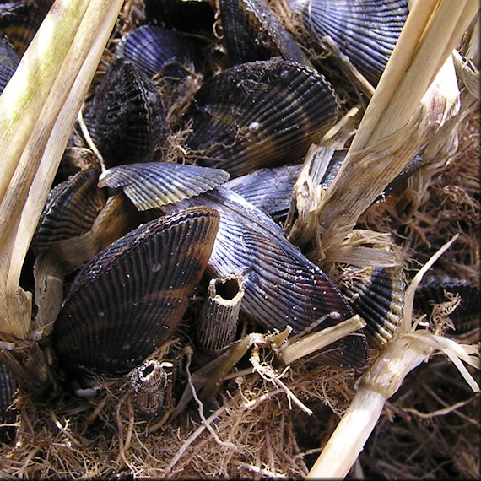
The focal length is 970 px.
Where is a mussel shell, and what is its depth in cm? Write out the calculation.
Pixel: (134, 292)
Edge pixels: (63, 366), (212, 211)
Size in the image = sqrt((212 - 63)^2 + (366 - 211)^2) = 215 px
Actual size: about 6.3 cm
Distance from the camera = focal length * actual size / size in the image = 970 * 6.3 / 215 = 28.4 cm
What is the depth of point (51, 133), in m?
0.27
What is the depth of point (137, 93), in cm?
31.4
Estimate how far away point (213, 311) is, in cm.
28.2
